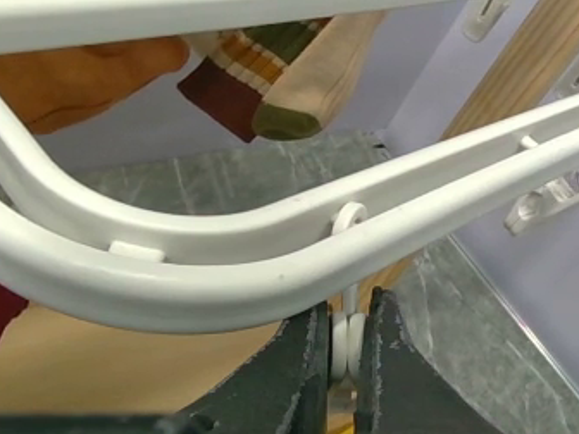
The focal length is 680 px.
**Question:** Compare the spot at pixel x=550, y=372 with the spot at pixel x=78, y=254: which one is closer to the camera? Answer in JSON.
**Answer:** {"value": "spot at pixel x=78, y=254"}

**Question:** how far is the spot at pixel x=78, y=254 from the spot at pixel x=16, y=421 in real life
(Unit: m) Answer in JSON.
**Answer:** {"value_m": 0.078}

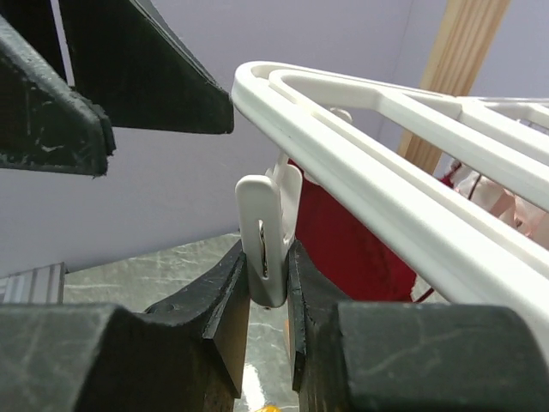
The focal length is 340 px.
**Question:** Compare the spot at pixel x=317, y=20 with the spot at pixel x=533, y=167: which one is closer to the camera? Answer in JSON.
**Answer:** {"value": "spot at pixel x=533, y=167"}

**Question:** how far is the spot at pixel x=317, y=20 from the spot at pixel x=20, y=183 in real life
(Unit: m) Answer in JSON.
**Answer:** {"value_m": 0.563}

